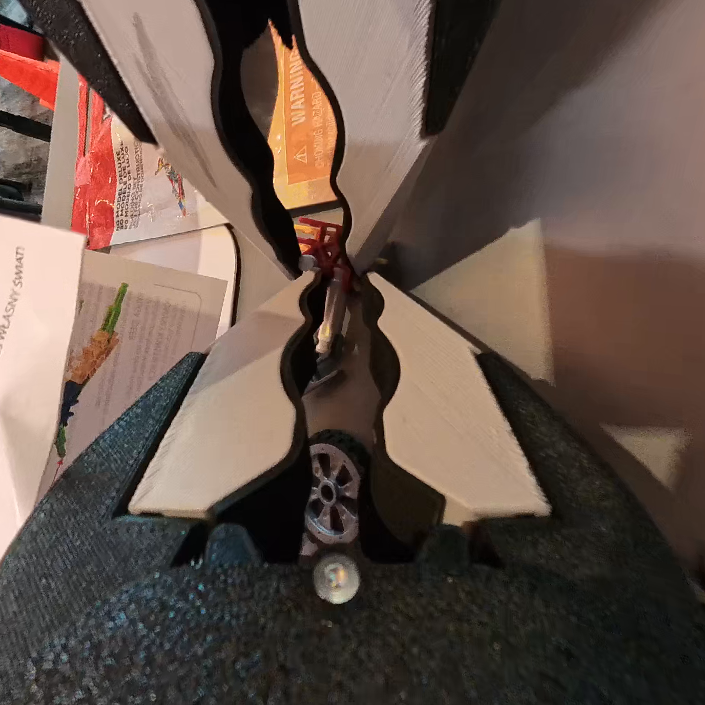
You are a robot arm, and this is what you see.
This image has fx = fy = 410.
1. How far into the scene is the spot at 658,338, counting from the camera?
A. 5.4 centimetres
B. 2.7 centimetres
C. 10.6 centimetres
C. 10.6 centimetres
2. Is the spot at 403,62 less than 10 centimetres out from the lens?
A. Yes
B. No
A. Yes
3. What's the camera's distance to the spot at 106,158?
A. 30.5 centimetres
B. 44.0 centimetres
A. 30.5 centimetres
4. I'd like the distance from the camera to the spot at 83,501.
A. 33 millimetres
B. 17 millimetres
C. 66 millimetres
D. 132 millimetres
C. 66 millimetres
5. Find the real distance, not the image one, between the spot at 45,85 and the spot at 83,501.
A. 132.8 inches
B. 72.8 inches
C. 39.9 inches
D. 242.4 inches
A. 132.8 inches
